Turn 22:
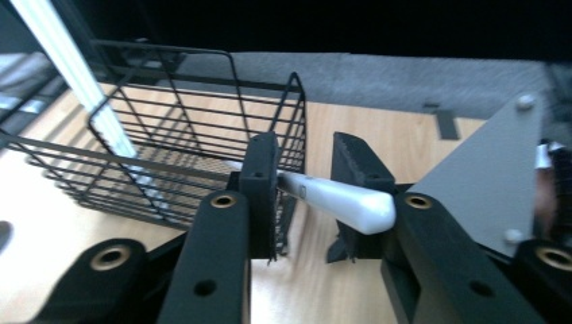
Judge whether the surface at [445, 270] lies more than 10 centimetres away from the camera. No.
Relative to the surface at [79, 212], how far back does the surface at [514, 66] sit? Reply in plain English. From the camera, the surface at [514, 66] is more distant than the surface at [79, 212] by 103.9 centimetres.
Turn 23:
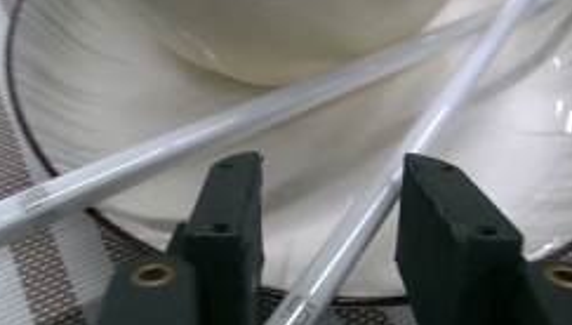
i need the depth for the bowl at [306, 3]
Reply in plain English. Relative to the camera, the bowl at [306, 3] sits at a depth of 11.3 centimetres.
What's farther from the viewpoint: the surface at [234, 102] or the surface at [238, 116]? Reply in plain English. Measured from the camera, the farther of the surface at [234, 102] and the surface at [238, 116] is the surface at [234, 102].
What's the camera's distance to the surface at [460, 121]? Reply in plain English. In this image, the depth of the surface at [460, 121] is roughly 16.4 centimetres.
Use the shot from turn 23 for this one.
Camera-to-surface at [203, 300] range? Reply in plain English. The camera sees the surface at [203, 300] at a depth of 7.6 centimetres.
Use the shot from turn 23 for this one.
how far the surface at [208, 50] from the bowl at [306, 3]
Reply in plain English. As the crow flies, the surface at [208, 50] to the bowl at [306, 3] is 3.4 centimetres.
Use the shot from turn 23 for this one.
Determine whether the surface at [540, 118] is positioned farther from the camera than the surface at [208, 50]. Yes.
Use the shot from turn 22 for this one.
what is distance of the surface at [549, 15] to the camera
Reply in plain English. The estimated depth of the surface at [549, 15] from the camera is 98.5 centimetres.
